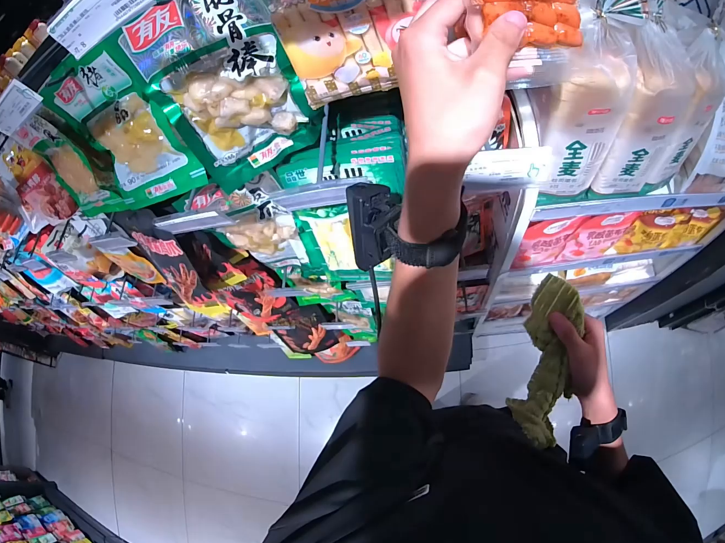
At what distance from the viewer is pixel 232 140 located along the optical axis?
0.345 metres

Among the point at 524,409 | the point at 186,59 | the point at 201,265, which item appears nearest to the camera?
the point at 186,59

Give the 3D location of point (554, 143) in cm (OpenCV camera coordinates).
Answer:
(25.1, -16.3, 36.3)

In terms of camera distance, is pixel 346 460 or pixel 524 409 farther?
pixel 524 409

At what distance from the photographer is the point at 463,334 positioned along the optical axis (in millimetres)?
1388

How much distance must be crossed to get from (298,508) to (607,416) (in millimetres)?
378

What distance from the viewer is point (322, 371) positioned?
5.019 ft

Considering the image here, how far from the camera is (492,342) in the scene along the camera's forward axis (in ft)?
5.297

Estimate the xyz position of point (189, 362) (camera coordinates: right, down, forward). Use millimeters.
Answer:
(-1010, 548, 1751)

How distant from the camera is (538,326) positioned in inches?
14.64

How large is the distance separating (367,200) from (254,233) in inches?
12.99

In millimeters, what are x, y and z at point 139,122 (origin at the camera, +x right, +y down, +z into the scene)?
(-260, -173, 302)

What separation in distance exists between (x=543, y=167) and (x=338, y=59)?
0.214 metres

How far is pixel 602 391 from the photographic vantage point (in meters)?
0.320

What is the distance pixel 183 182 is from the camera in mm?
372

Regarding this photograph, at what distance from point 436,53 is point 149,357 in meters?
2.212

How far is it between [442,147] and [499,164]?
0.125 meters

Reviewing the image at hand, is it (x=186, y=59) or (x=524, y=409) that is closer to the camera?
(x=186, y=59)

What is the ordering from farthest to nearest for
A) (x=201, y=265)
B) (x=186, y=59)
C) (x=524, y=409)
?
(x=201, y=265)
(x=524, y=409)
(x=186, y=59)

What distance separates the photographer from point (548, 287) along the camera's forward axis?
37.1 centimetres

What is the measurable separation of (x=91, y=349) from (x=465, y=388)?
2.513 meters

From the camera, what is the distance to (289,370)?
158.4 cm
